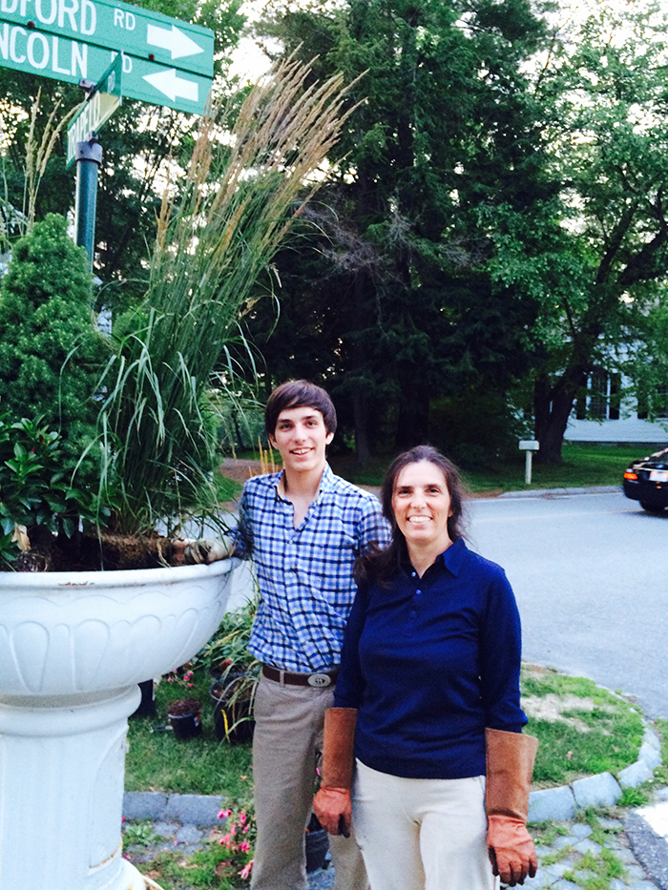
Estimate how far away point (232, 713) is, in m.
3.54
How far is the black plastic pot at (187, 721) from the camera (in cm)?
355.1
